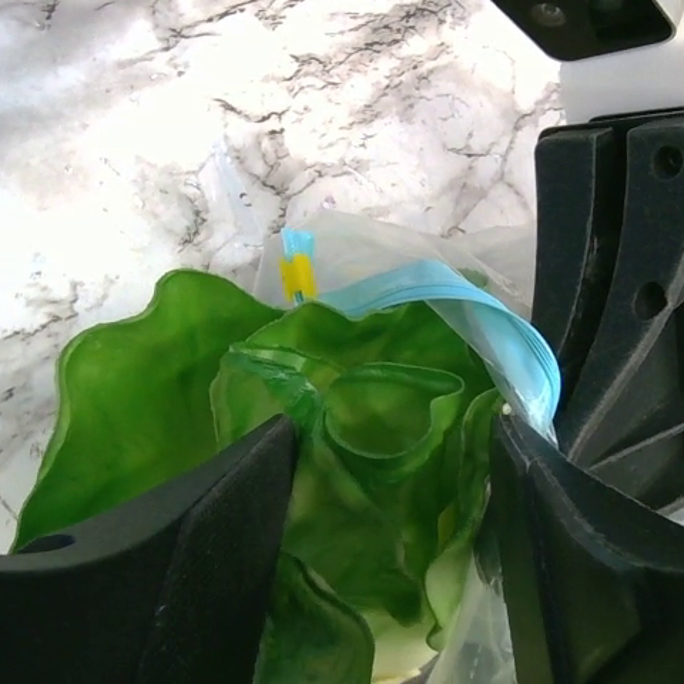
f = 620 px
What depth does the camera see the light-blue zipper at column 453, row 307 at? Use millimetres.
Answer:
145 millimetres
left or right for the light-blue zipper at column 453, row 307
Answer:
right
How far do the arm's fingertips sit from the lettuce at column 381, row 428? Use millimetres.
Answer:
4 millimetres
